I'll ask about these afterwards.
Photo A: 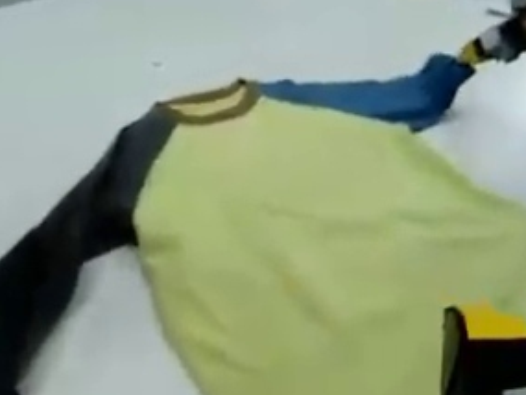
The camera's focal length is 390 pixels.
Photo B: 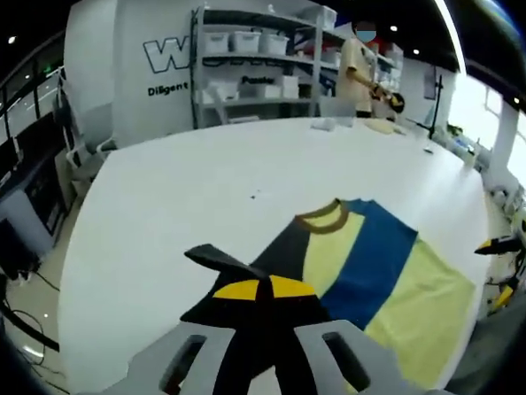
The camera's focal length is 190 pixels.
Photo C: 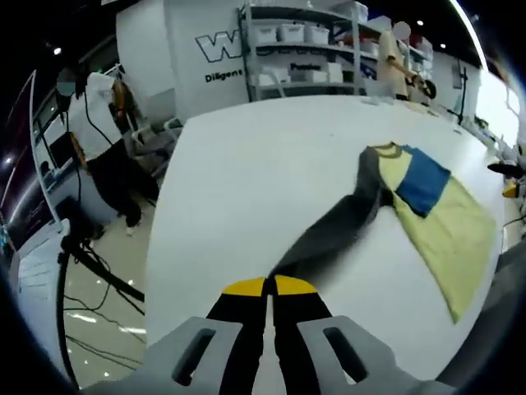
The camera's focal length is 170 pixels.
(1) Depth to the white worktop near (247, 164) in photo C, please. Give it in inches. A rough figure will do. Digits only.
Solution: 15
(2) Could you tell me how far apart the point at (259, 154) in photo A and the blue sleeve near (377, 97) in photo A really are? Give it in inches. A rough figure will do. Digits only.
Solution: 8
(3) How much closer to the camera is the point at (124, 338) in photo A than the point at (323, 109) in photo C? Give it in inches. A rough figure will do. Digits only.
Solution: 17
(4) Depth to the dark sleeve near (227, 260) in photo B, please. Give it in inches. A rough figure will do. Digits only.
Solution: 5
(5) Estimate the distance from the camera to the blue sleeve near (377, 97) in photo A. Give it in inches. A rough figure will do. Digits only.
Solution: 20
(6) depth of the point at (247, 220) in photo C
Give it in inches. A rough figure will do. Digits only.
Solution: 11
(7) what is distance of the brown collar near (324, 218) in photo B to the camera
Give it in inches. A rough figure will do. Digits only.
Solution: 14
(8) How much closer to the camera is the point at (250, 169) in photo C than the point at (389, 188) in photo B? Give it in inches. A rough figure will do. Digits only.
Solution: 4
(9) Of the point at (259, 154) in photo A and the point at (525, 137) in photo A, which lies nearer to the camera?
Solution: point at (259, 154) in photo A
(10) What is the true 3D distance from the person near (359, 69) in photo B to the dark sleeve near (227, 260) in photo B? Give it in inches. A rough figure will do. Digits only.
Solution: 69
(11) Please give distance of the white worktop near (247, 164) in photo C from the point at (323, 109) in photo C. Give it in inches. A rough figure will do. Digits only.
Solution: 20
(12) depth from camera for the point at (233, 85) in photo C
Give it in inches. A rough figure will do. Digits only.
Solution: 83
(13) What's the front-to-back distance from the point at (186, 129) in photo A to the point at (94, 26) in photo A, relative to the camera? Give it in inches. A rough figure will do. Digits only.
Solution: 9
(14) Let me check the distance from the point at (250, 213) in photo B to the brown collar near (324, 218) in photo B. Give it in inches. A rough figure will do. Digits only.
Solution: 6
